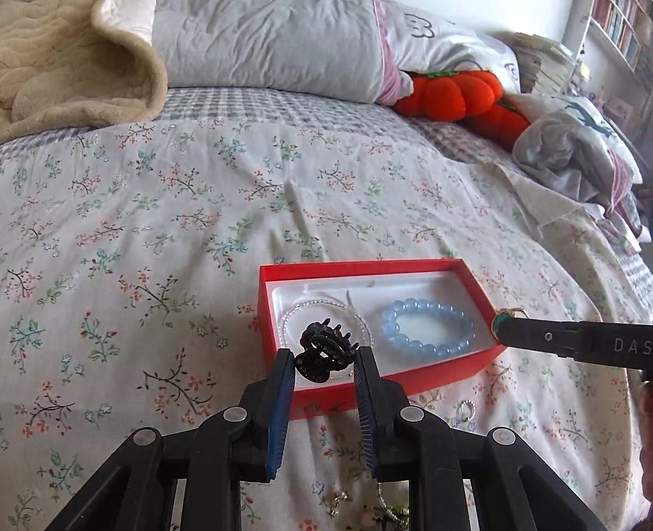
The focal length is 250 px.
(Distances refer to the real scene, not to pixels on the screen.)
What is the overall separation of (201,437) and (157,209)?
0.329m

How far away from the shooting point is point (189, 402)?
0.177 m

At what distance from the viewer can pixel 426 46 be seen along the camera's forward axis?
654mm

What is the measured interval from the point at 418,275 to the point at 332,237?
109mm

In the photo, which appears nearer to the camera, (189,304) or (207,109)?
(189,304)

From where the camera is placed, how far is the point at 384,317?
8.45 inches

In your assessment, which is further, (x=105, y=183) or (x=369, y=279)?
(x=105, y=183)

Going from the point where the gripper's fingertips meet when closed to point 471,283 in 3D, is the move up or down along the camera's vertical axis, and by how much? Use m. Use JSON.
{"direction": "up", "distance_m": 0.028}

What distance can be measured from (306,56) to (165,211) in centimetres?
49.9

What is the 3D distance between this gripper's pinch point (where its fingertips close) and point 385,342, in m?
0.084

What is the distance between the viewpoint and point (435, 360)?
0.636 ft

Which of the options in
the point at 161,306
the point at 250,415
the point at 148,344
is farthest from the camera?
the point at 161,306

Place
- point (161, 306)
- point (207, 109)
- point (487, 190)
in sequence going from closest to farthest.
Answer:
point (161, 306), point (207, 109), point (487, 190)

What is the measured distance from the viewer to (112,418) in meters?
0.149

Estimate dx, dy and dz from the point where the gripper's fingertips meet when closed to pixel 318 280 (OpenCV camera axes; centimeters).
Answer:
(-0.6, -3.1, 9.0)

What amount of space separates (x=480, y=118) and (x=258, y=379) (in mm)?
867

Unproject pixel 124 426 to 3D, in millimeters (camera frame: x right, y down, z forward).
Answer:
(-138, 103, 150)

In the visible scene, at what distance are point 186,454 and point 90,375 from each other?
0.581ft

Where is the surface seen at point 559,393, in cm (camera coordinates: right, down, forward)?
(25.2, 12.8, 23.4)

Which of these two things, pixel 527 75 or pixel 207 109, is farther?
pixel 527 75

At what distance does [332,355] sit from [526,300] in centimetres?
32.5

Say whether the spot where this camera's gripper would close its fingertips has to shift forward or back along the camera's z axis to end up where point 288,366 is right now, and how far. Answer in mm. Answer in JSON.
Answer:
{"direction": "back", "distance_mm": 27}

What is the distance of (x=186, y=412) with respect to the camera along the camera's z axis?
17.2 cm

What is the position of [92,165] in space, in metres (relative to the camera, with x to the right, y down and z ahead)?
(-0.357, -0.166, 0.326)

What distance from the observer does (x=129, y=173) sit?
344 millimetres

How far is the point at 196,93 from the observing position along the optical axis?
52.8 cm

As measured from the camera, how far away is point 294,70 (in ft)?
1.869
